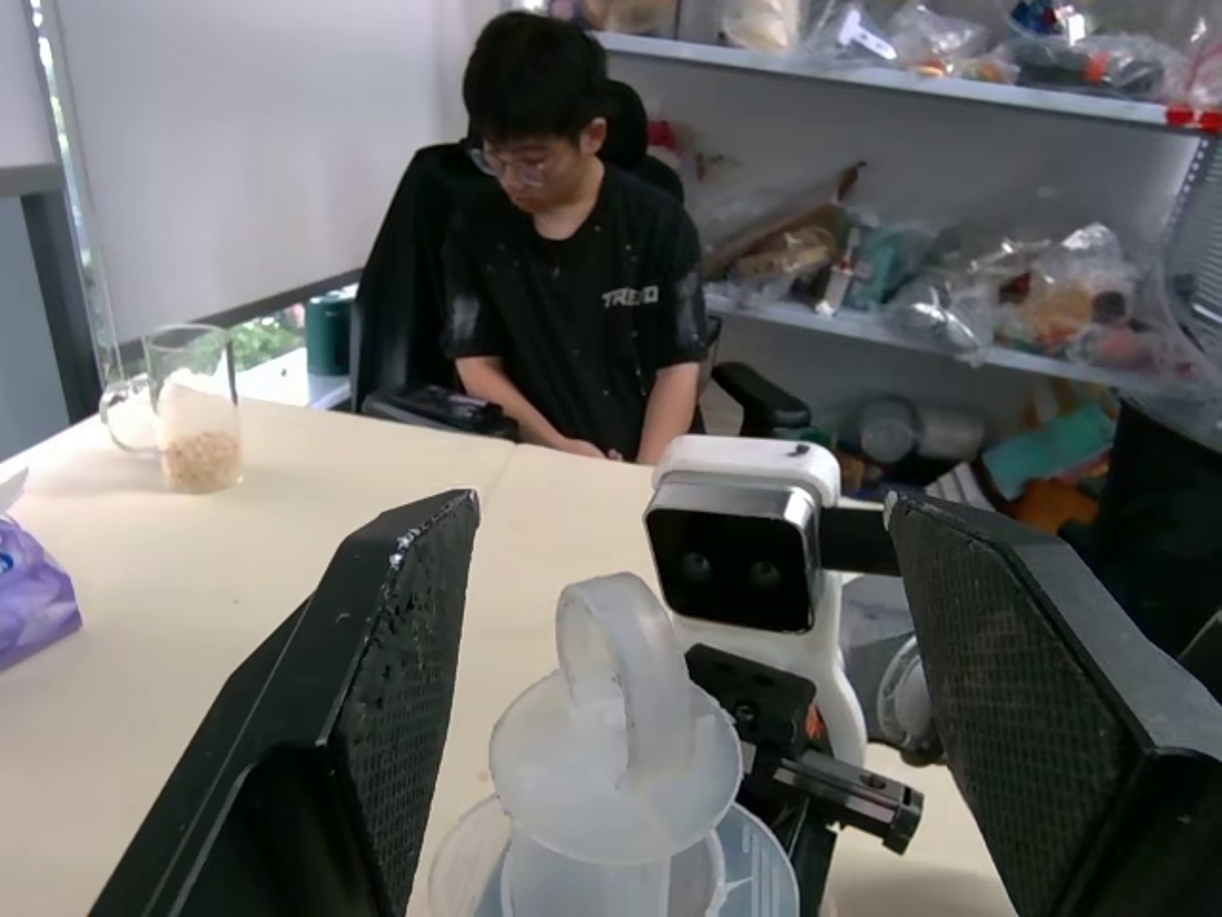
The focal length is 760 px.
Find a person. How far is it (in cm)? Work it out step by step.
Pixel: (564, 268)
Endpoints: (445, 239), (697, 239)
Size in pixels = 697 - 445 = 252 px
Real size ≈ 38.7 cm
Depth = focal length × real size / size in pixels = 760 × 38.7 / 252 = 116.7 cm
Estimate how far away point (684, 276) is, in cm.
114.5
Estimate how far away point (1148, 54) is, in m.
1.221
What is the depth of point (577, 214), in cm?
108.3
